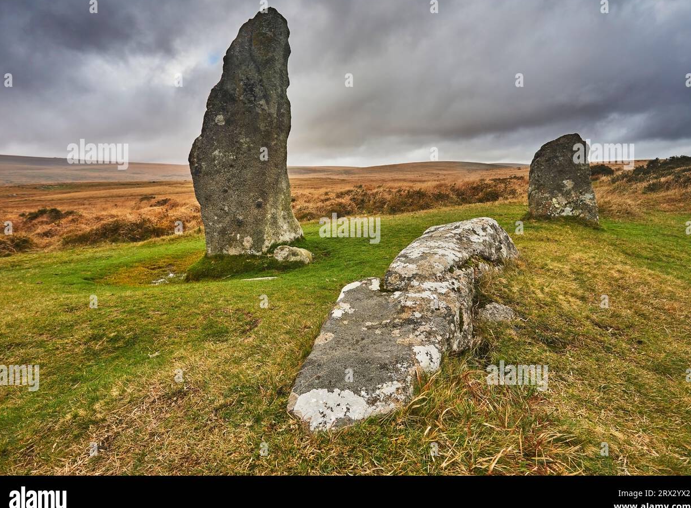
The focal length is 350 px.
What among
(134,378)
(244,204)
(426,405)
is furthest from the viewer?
(244,204)

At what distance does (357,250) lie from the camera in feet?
42.1

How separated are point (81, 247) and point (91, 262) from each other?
495 centimetres

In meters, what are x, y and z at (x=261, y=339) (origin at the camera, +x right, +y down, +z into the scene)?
(-1.52, 1.56, 6.29)

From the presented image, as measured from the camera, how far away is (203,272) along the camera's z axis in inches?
461

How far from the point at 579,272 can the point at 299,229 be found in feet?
30.8

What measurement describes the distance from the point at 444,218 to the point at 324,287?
953 centimetres

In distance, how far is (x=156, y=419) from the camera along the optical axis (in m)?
4.09

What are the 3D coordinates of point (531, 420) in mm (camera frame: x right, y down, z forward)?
(1938, 1736, 3565)

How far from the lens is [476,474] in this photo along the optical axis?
2.90 metres

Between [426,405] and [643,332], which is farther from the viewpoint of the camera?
[643,332]

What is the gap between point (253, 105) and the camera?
1186 centimetres

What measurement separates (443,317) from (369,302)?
123cm

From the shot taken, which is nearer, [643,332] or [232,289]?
[643,332]

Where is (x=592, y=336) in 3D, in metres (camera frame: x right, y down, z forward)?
(4.24, 1.42, 5.88)

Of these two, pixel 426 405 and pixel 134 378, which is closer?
pixel 426 405

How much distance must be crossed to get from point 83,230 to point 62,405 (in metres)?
19.4

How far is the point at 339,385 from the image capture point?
387cm

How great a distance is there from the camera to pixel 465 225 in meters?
8.60

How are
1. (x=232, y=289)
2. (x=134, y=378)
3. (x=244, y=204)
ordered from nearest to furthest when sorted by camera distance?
1. (x=134, y=378)
2. (x=232, y=289)
3. (x=244, y=204)

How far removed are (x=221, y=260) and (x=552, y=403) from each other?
1055 cm

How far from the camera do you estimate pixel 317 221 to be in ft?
73.3

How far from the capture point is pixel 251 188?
39.4 ft
